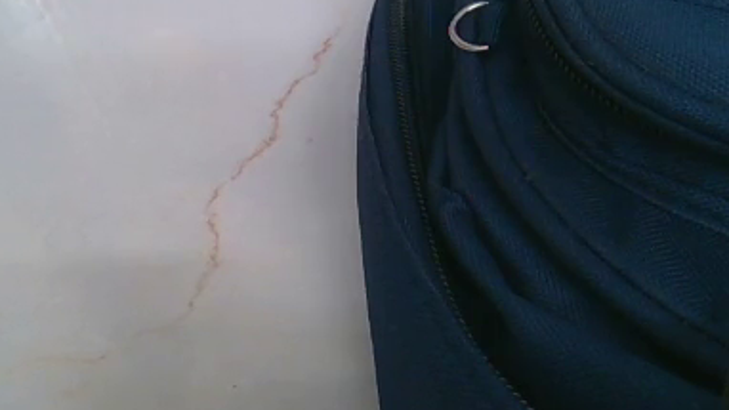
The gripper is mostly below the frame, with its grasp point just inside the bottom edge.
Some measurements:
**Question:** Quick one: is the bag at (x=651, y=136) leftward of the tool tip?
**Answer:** no

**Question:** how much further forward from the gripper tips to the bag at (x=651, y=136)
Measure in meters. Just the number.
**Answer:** 0.038

